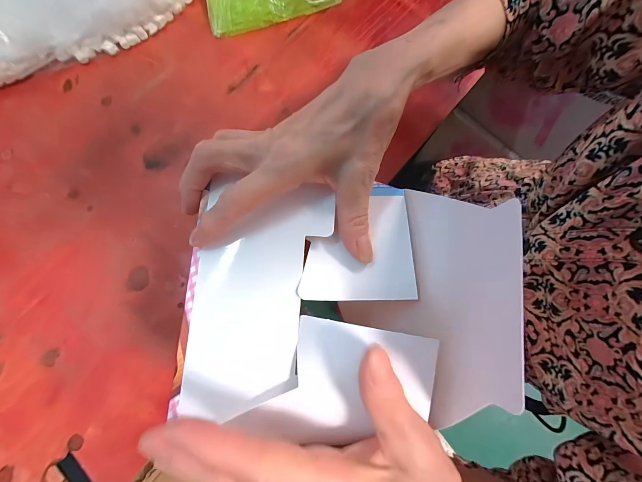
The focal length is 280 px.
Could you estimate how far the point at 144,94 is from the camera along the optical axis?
35.5 centimetres

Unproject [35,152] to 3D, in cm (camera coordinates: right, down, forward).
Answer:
(-35.0, -10.8, 34.0)

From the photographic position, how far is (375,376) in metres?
0.126

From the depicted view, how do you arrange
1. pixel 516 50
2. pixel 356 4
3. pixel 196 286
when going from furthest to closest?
pixel 356 4 → pixel 516 50 → pixel 196 286

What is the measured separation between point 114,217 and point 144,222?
37 mm

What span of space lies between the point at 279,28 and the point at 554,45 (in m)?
0.317

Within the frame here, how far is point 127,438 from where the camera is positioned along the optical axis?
284mm

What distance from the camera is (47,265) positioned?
31.8cm

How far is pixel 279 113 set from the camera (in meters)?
0.355

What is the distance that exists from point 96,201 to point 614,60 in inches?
20.14

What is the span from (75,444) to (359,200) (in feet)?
1.259

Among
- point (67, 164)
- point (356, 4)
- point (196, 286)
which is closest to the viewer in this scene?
point (196, 286)

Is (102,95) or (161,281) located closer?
(161,281)

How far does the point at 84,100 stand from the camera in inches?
13.91

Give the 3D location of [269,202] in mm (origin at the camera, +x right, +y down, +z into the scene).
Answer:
(-30, -22, 161)

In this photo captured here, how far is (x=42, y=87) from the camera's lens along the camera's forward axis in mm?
360

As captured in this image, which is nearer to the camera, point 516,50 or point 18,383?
point 516,50

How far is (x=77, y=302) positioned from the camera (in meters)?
0.312

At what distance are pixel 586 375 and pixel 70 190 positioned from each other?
550 mm

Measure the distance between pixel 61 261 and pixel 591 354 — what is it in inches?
20.66

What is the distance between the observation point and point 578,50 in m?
0.227

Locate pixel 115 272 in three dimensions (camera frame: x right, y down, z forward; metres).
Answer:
(-0.237, 0.036, 0.319)
